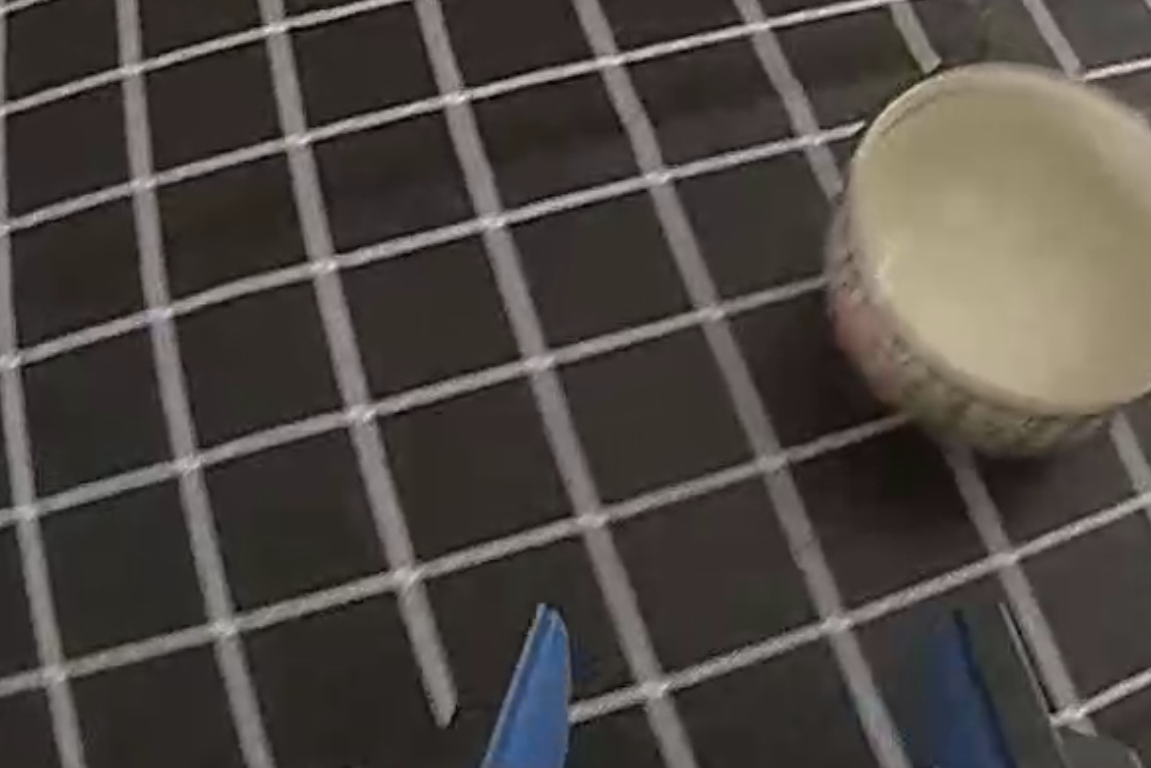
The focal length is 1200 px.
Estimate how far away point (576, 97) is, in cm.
36.2
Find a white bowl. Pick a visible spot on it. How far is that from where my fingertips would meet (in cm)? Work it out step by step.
Where the fingertips would meet: at (742, 631), depth ≈ 13.1 cm
White bowl: at (1024, 236), depth ≈ 30.2 cm
Ahead = object depth − fingertip depth = 30.2 − 13.1 = 17.1 cm
Right of the fingertips ≈ 7.2 cm
Down from the fingertips ≈ -5.6 cm
Straight-line distance = √(ahead² + right² + down²) = √(17.1² + 7.2² + (-5.6)²) = 19.4 cm
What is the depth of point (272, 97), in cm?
34.9
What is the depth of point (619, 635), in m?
0.292
